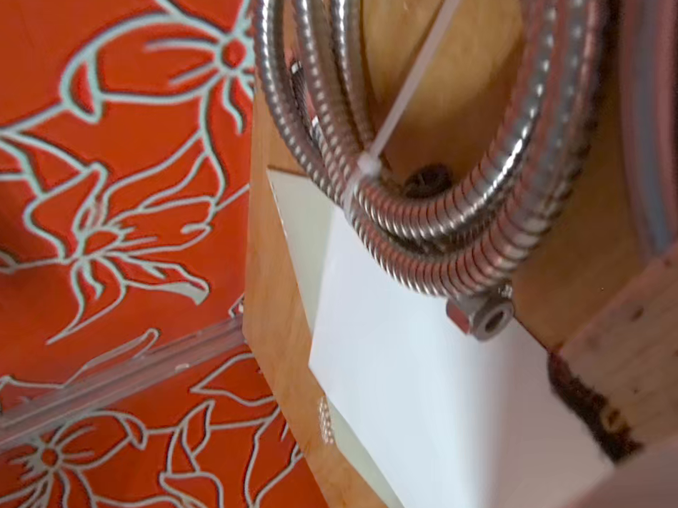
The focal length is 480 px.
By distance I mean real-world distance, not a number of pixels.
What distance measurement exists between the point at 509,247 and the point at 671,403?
0.177 ft

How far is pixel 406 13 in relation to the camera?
0.192 meters

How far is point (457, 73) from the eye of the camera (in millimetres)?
175

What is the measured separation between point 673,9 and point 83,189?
17.84 inches

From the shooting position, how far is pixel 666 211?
0.268 feet

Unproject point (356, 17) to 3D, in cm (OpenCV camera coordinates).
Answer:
(1.0, -9.1, 21.3)

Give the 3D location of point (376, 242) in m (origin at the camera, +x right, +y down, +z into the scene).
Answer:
(0.016, -0.004, 0.192)

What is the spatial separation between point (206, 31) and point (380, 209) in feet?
0.805

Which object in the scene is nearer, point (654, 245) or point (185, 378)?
point (654, 245)

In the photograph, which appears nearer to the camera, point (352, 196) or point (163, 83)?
point (352, 196)

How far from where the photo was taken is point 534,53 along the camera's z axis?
0.113 meters

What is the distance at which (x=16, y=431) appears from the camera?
28.90 inches

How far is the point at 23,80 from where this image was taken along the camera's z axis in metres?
0.353

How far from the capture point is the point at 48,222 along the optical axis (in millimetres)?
466

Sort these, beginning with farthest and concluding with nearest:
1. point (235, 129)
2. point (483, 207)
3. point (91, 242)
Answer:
point (91, 242), point (235, 129), point (483, 207)

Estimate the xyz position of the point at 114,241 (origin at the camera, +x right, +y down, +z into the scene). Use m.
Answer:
(-0.208, -0.007, 0.526)

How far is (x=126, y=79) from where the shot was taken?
38.0 centimetres

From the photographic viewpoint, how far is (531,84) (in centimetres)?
11.5

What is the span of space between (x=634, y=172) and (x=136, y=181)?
442 mm

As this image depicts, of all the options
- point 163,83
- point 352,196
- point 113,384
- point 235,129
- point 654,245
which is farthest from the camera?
point 113,384

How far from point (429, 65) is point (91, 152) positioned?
318 mm

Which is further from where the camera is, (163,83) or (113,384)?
(113,384)

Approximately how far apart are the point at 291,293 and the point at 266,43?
27.2cm
